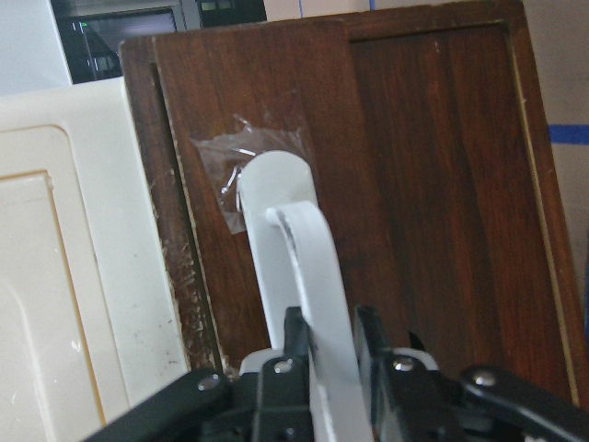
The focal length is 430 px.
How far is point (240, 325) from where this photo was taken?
202 mm

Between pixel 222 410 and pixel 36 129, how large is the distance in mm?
165

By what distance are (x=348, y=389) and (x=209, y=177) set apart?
0.112 meters

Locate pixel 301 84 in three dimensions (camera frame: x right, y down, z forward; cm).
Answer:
(0.0, -6.5, 20.8)

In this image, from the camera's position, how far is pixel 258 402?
0.293ft

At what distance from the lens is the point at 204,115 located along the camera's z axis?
0.199m

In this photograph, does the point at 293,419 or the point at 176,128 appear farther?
the point at 176,128

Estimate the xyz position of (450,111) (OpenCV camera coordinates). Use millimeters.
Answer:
(77, -56, 224)

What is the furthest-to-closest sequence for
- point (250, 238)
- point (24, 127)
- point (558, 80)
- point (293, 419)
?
1. point (558, 80)
2. point (24, 127)
3. point (250, 238)
4. point (293, 419)

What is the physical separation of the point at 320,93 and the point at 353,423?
0.478ft

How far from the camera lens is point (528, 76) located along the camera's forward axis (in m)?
0.230

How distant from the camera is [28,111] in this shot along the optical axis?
19.7 centimetres

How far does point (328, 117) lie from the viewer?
21.1 centimetres

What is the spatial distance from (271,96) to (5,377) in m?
0.176

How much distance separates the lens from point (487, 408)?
0.099m

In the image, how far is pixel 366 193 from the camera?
8.46 inches

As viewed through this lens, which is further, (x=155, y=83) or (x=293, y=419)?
(x=155, y=83)

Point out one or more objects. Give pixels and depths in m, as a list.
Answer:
- white handle (309, 266): 0.141 m
- drawer (414, 184): 0.221 m
